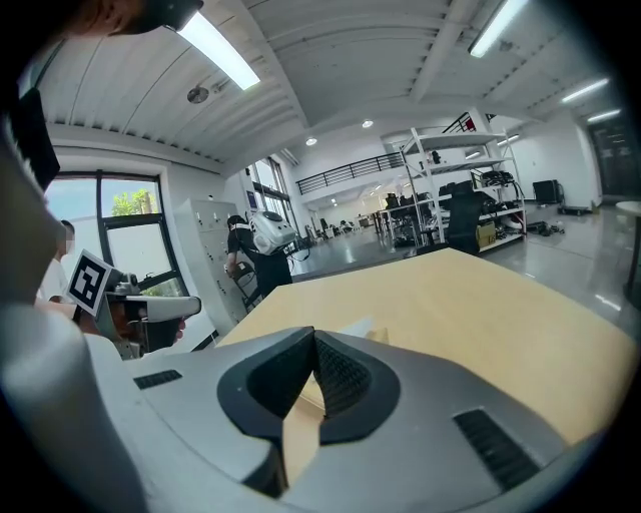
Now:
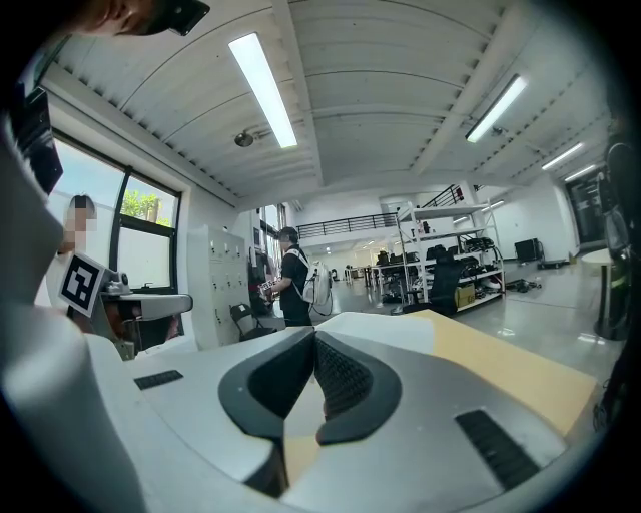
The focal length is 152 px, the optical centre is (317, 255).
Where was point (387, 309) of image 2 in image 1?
[400, 253]
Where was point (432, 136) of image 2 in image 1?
[427, 53]
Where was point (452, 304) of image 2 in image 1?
[473, 242]
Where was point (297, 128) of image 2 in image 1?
[258, 66]
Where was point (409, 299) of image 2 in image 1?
[423, 240]
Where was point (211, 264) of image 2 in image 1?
[202, 236]
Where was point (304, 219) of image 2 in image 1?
[303, 173]
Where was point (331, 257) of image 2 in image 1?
[338, 208]
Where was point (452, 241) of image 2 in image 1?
[466, 176]
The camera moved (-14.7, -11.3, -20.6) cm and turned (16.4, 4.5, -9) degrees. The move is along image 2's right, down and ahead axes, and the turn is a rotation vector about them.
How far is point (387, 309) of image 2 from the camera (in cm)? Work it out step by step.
Match in image 1: (400, 253)
Lens distortion: small
Without the rotation = (400, 253) rotated by (-16.4, -4.5, 9) degrees = (385, 309)
Shift in x = 385 - 387 = -2 px, too small to triangulate
Estimated depth: about 242.3 cm
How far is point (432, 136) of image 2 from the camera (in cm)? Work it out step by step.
Match in image 1: (427, 53)
Lens distortion: too large to triangulate
Estimated depth: about 162.8 cm
